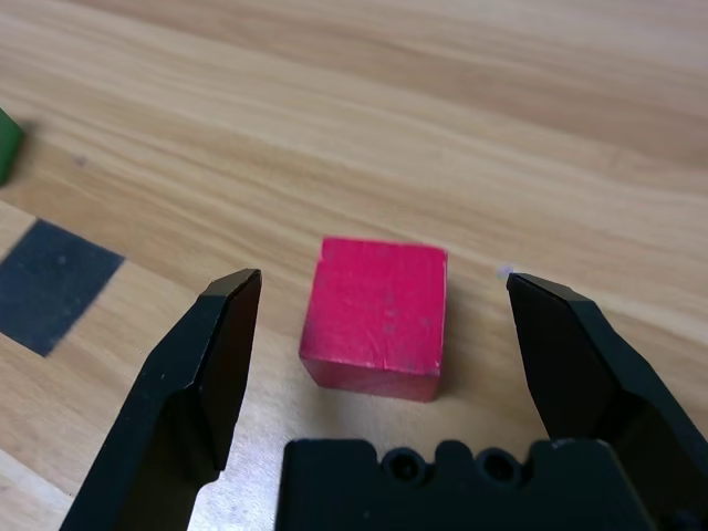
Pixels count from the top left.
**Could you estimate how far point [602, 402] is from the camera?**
Estimated at 8.2 centimetres.

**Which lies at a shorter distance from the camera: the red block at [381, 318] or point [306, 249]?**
The red block at [381, 318], by the look of it.

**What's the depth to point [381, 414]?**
Somewhere near 15.3 centimetres.

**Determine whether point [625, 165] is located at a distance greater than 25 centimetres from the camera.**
No.

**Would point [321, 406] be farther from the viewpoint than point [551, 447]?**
Yes.

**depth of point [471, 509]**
5.5 centimetres from the camera.

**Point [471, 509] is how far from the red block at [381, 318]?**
My estimate is 7.8 centimetres.

